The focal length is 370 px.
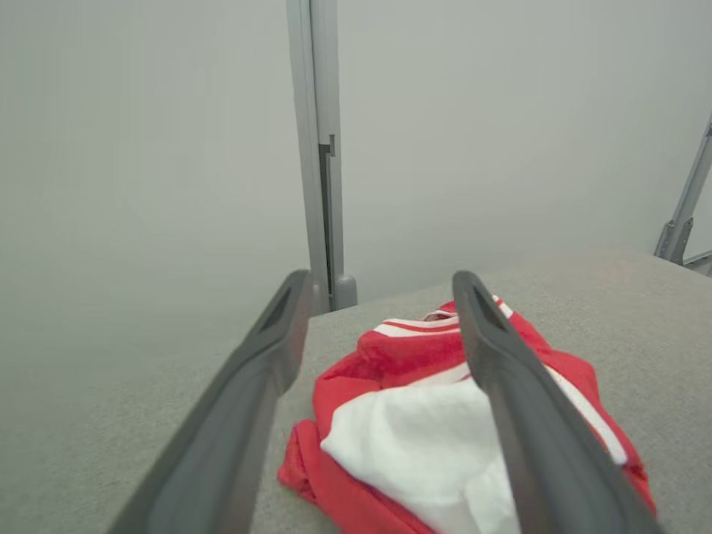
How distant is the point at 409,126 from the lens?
586 millimetres

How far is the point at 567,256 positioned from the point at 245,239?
1.578ft

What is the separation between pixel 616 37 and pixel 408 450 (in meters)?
0.83

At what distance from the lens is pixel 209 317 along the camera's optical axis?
0.63 meters

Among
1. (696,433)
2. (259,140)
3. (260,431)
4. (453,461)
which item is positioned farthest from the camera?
(259,140)

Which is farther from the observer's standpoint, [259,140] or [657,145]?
[657,145]

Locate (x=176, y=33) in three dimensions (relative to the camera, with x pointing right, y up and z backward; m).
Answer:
(-0.216, 0.283, -0.442)

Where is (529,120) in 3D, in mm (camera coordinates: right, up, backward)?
(328, 278, -645)

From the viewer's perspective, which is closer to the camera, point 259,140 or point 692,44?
point 259,140

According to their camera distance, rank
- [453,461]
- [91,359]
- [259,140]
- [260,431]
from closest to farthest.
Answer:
[260,431] < [453,461] < [259,140] < [91,359]

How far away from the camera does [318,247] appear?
63.7cm

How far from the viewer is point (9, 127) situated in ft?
1.43

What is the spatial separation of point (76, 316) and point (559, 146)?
892 millimetres

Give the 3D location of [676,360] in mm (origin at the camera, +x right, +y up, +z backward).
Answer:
(278, -83, -285)

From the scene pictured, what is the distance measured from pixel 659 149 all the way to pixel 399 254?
0.70 meters

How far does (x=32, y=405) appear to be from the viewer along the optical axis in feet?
0.96

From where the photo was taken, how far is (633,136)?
73.6 centimetres

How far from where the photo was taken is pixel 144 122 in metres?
0.48

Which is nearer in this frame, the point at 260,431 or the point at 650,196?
the point at 260,431

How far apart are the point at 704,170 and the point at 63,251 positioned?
1.34 meters

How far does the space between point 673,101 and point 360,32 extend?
75.2cm

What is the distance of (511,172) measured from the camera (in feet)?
2.26

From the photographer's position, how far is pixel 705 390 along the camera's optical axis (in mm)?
256
